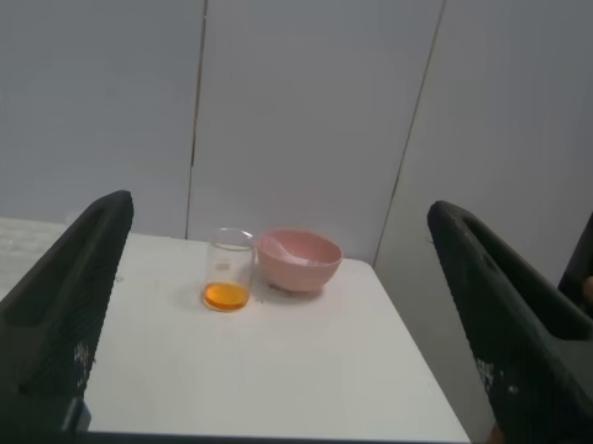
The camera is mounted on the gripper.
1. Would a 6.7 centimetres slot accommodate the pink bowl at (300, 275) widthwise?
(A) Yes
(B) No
(B) No
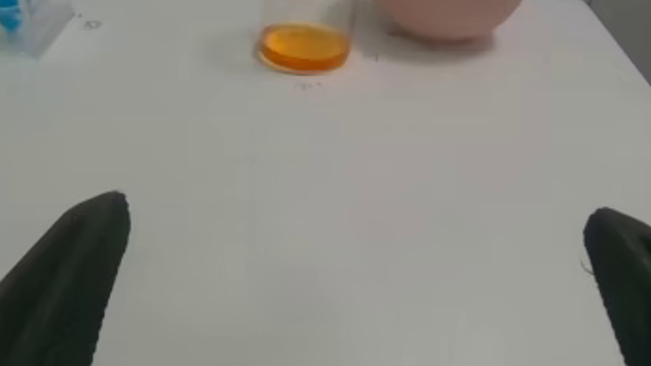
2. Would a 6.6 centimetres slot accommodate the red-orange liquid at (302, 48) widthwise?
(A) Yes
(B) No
(A) Yes
